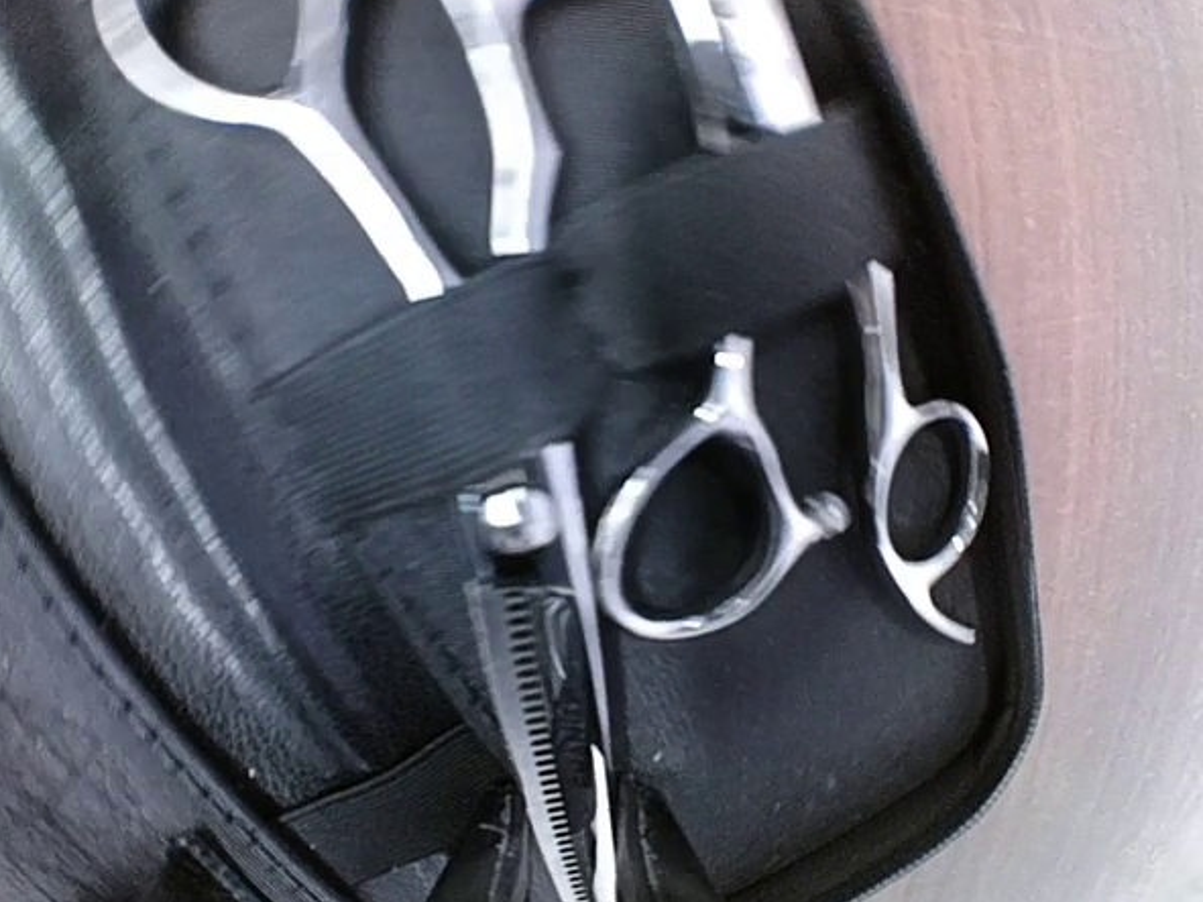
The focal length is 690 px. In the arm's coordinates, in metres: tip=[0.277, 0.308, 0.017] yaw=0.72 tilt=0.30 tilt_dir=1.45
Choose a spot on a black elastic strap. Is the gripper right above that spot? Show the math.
Black elastic strap: at (513, 369)
Going straight down, the gripper lands at: (572, 815)
Gap right in the image ~ -0.007 m
Gap up in the image ~ 0.066 m
Image right, in the arm's axes = (cos(yaw), sin(yaw)) = (cos(0.72), sin(0.72)) = (0.752, 0.659)
Image up, in the arm's axes = (-sin(yaw), cos(yaw)) = (-0.659, 0.752)
Move = gap right * image right + gap up * image up = -0.007 * (0.752, 0.659) + 0.066 * (-0.659, 0.752) = (-0.049, 0.045) m
New position = tip + move = (0.277, 0.308) + (-0.049, 0.045) = (0.228, 0.353) m
Length of the move = sqrt((-0.049)**2 + 0.045**2) = 0.067 m
Lined up (within 0.02 m)? 0.067 >= 0.02, so no
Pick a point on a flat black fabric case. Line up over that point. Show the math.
Flat black fabric case: at (776, 778)
Going straight down, the gripper lands at: (572, 815)
Gap right in the image ~ 0.035 m
Gap up in the image ~ -0.001 m
Image right, in the arm's axes = (cos(yaw), sin(yaw)) = (cos(0.72), sin(0.72)) = (0.752, 0.659)
Image up, in the arm's axes = (-sin(yaw), cos(yaw)) = (-0.659, 0.752)
Move = gap right * image right + gap up * image up = 0.035 * (0.752, 0.659) + (-0.001) * (-0.659, 0.752) = (0.027, 0.022) m
New position = tip + move = (0.277, 0.308) + (0.027, 0.022) = (0.304, 0.330) m
Length of the move = sqrt(0.027**2 + 0.022**2) = 0.035 m
Lined up already (within 0.02 m)? 0.035 >= 0.02, so no
